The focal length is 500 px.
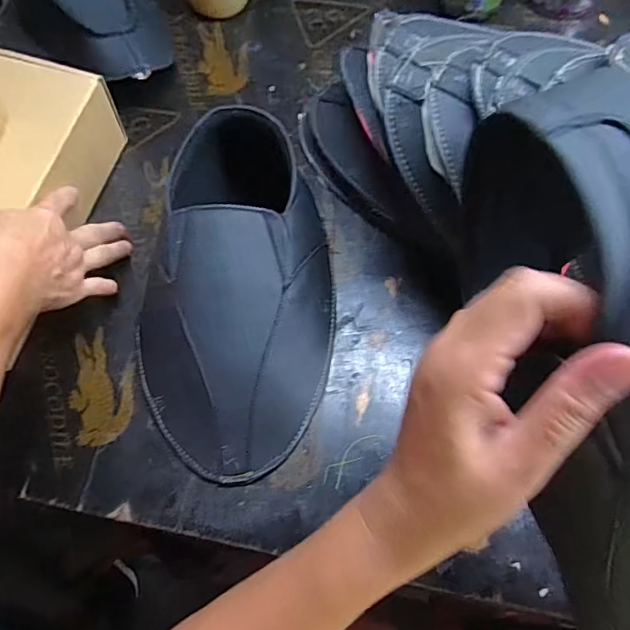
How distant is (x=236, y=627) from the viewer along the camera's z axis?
0.725ft

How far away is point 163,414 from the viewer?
0.418m

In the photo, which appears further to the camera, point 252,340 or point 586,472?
point 252,340

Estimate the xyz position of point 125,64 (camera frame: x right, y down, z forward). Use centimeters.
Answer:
(-18.8, -23.6, 55.7)

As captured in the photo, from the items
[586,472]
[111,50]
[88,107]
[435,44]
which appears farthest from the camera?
[111,50]

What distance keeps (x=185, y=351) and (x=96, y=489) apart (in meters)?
0.136

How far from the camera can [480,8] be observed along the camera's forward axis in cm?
62.0

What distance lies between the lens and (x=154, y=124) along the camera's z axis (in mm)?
580

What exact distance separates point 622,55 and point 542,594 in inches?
14.49

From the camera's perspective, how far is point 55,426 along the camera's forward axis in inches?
16.49

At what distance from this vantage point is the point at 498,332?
186 mm

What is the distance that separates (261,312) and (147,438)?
0.144 meters

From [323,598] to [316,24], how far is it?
2.047 feet

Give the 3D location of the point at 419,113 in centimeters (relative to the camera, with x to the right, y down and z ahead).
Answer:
(7.6, -14.1, 40.6)

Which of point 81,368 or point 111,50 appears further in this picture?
point 111,50

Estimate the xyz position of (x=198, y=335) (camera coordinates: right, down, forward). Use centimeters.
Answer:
(-9.5, 2.1, 41.2)

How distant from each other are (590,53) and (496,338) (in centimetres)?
26.2

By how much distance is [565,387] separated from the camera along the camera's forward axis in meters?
0.183

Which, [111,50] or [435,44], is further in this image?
[111,50]

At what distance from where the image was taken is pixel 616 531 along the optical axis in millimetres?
210

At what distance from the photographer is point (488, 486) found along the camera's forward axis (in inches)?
7.34

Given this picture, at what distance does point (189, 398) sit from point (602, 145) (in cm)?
32.4

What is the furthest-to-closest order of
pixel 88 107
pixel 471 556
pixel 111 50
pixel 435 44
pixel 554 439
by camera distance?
pixel 111 50, pixel 88 107, pixel 435 44, pixel 471 556, pixel 554 439
